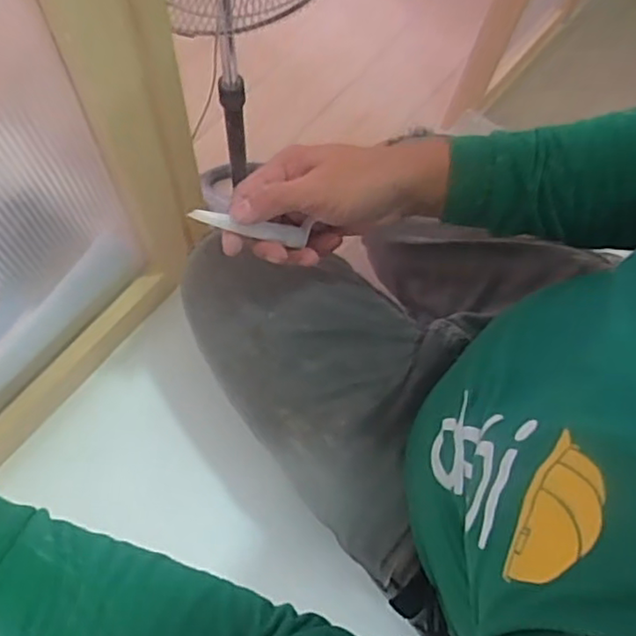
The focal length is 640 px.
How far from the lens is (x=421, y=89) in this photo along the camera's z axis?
1.747 meters

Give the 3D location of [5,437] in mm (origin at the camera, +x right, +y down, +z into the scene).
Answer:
(-330, 127, 655)

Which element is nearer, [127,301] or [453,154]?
[453,154]

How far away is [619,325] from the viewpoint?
11.95 inches

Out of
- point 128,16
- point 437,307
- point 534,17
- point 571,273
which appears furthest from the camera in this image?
point 534,17

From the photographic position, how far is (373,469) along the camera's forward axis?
0.532 m

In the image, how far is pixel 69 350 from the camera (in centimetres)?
67.6

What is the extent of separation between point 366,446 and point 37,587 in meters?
0.286

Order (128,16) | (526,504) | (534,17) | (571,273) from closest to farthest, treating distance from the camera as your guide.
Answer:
(526,504), (128,16), (571,273), (534,17)

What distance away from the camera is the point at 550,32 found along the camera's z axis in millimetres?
1714

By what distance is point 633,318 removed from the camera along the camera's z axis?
299mm

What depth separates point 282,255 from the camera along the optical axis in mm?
491

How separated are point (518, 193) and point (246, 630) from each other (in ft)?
1.131

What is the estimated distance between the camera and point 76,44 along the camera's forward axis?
38.8 cm

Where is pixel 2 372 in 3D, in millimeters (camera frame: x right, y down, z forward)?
(-318, 55, 627)

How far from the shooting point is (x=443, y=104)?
1.773 m

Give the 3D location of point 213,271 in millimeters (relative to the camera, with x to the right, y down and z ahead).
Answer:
(-97, -43, 582)

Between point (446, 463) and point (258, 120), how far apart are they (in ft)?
4.684

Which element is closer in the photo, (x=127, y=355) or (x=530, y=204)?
(x=530, y=204)

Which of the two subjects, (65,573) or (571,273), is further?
(571,273)

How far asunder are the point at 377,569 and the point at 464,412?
0.736 ft

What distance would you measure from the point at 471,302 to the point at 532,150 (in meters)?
0.194

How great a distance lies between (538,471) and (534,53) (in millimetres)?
1730
